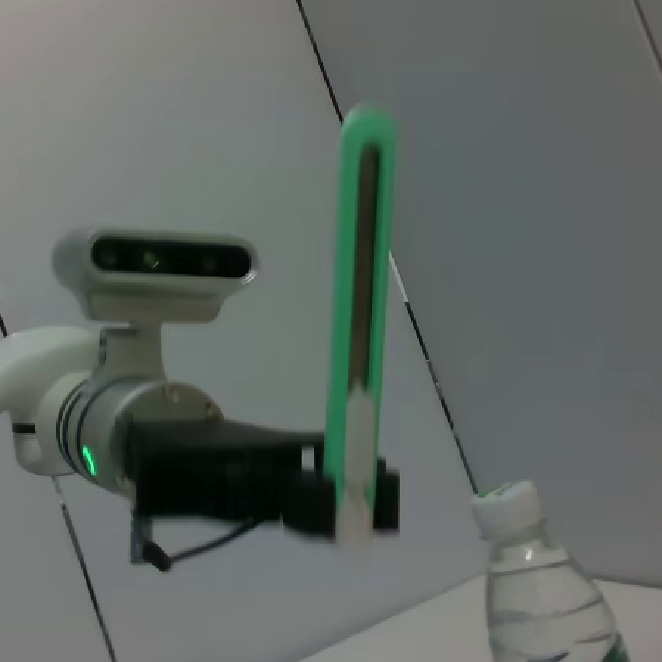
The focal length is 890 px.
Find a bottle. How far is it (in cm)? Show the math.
Location: (550, 619)
Edge pixels: (487, 612), (587, 578)
Span in pixels = sqrt((587 - 487)^2 + (612 - 578)^2) = 106 px
Real span: about 4.9 cm
Distance = focal length * real span / span in pixels = 890 * 4.9 / 106 = 41.1 cm
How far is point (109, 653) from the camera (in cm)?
82.8
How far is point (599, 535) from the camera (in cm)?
79.0
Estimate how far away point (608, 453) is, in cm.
74.7
